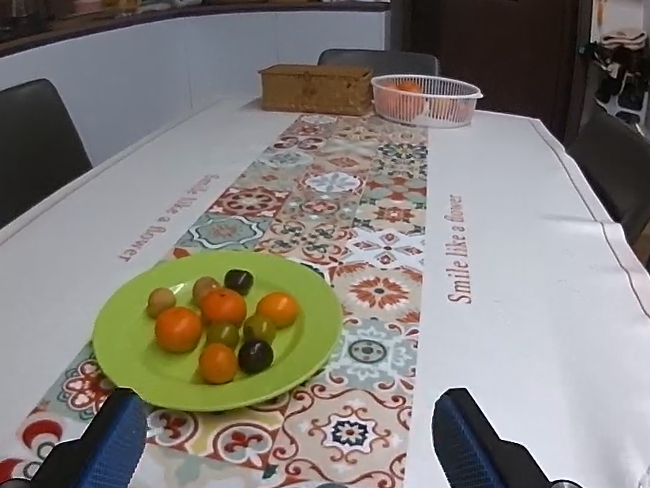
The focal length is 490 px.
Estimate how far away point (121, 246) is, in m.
0.581
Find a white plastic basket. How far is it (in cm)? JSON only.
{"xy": [442, 103], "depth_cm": 96.2}
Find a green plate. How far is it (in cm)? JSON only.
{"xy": [166, 381], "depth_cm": 36.7}
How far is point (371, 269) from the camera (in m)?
0.520
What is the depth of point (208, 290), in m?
0.450
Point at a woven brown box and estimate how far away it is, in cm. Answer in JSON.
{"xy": [289, 88], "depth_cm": 110.7}
